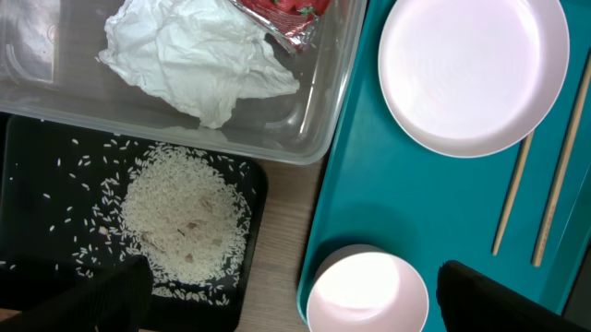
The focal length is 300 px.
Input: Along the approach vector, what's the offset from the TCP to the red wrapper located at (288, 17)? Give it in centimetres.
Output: 21.6 centimetres
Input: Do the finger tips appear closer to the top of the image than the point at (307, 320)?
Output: yep
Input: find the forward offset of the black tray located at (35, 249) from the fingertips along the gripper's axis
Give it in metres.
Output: 0.168 metres
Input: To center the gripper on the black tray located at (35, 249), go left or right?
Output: left
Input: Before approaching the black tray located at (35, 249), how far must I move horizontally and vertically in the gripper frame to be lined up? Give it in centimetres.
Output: 27.1 centimetres to the left, 14.1 centimetres down
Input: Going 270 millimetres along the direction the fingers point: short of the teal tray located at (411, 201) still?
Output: nope
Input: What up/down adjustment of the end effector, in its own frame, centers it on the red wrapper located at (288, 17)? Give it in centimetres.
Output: 7.5 centimetres up
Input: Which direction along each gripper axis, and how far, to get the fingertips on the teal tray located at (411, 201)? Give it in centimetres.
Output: 12.4 centimetres to the right, 10.4 centimetres down, 20.4 centimetres forward
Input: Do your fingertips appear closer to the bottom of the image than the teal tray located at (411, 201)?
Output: yep
